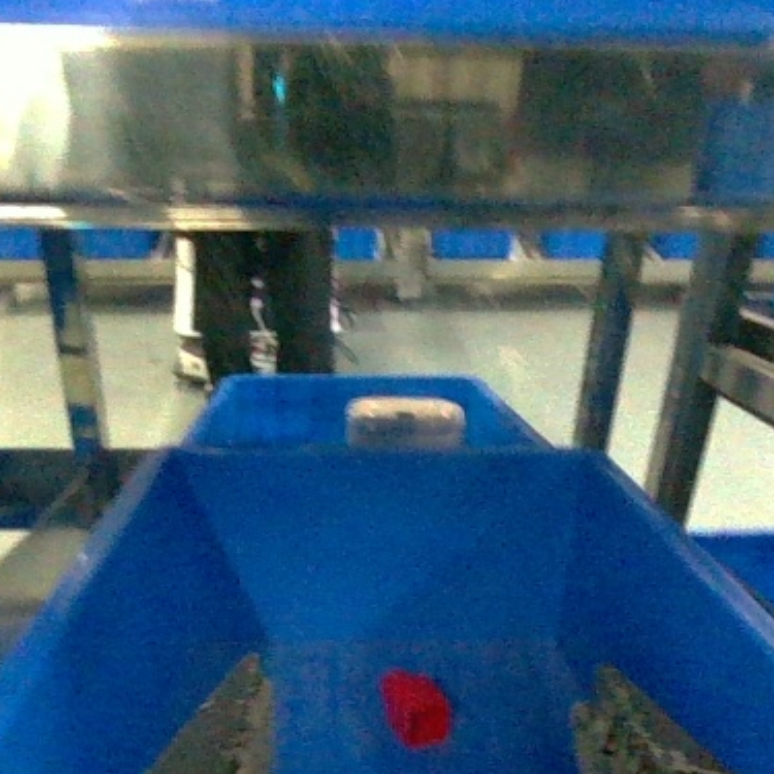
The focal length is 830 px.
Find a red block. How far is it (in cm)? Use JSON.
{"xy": [415, 708], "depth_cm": 57.4}
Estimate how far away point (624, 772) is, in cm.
8.6
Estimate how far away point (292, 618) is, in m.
0.707
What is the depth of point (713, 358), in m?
0.927
